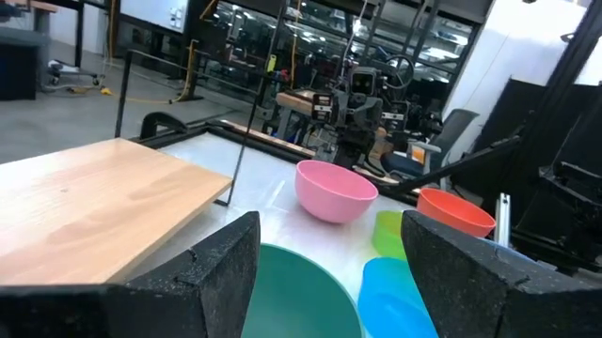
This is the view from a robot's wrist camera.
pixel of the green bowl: [301, 291]
